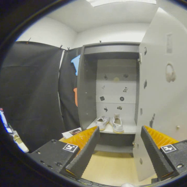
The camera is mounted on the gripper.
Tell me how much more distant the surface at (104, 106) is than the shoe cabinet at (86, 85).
5.0in

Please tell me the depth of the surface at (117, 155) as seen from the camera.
20.4in

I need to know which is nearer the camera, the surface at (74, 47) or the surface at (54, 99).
the surface at (54, 99)

